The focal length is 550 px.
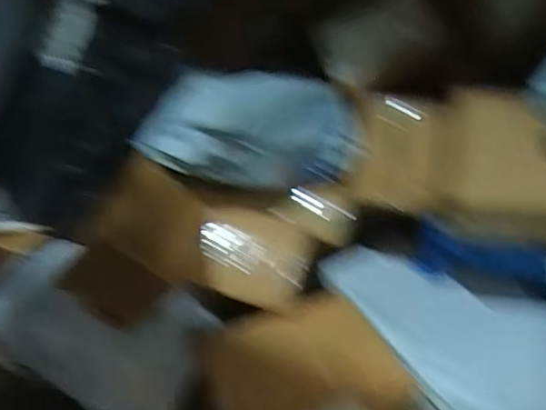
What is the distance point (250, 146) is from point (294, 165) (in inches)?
2.53

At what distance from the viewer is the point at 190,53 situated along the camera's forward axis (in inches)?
26.90

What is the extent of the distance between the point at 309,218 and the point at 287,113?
0.454ft

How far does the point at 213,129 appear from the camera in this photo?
2.020ft

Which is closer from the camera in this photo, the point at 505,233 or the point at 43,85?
the point at 505,233

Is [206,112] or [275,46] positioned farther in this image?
[275,46]

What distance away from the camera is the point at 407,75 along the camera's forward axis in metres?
0.670

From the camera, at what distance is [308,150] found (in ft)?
2.216

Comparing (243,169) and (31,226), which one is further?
(31,226)

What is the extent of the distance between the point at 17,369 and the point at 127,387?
0.661ft

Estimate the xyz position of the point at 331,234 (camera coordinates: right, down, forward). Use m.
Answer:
(0.075, 0.038, 0.714)

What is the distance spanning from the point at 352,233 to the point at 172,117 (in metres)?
0.277

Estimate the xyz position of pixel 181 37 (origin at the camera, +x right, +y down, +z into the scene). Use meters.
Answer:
(-0.110, -0.200, 0.661)

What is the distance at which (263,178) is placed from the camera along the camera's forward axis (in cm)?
67.6

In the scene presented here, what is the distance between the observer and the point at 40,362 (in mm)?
663

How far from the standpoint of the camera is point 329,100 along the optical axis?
67.8 centimetres

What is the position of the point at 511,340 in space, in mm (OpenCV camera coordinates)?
(270, 153, 621)

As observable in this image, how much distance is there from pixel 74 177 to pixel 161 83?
155 mm

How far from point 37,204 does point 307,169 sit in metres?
0.349

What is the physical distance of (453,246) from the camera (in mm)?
658

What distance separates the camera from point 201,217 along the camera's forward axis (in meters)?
0.682
